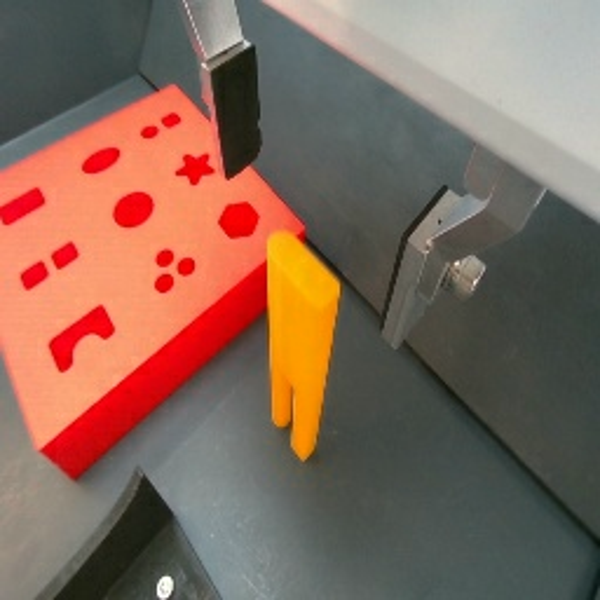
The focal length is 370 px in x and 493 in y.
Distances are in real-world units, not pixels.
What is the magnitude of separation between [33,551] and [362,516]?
0.23 metres

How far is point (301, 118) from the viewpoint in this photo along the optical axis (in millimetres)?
372

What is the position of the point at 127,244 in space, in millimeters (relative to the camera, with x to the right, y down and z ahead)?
(-139, -35, 306)

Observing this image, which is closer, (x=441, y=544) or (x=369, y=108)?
(x=441, y=544)

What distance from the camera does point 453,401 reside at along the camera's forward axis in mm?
303

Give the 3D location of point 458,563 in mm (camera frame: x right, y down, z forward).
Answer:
(113, 136, 249)

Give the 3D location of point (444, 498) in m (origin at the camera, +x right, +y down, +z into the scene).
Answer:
(0.112, 0.110, 0.268)

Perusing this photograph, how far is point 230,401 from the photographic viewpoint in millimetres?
299

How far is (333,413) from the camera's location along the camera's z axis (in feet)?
0.97

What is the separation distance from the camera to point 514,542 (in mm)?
255

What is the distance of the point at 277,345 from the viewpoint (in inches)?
8.34

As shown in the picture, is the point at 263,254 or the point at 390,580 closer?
the point at 390,580

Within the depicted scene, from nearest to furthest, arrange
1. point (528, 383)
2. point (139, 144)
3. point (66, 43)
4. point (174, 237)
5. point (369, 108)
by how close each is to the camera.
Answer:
point (528, 383), point (174, 237), point (369, 108), point (139, 144), point (66, 43)

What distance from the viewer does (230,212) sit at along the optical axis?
33.3cm

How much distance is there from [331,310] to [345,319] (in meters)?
0.18

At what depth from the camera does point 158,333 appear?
0.27 m

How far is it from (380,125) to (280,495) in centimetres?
24.9

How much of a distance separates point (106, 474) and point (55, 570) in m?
0.05

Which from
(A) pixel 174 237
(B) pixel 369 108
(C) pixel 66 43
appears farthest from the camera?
(C) pixel 66 43

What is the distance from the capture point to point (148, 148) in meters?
0.36

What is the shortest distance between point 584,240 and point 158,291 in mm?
310

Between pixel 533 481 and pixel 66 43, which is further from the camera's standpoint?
pixel 66 43

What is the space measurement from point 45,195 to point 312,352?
294 mm
